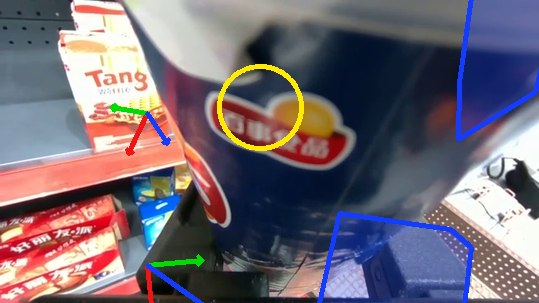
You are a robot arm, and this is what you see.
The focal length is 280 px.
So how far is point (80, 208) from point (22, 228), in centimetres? Roughly 9.7 cm
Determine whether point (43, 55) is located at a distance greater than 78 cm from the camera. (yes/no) No
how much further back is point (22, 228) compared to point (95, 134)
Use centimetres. Roughly 20.9 cm
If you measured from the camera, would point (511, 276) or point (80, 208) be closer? Point (511, 276)
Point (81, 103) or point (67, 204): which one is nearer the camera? Point (81, 103)
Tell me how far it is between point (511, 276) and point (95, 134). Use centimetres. Roughly 68.4 cm
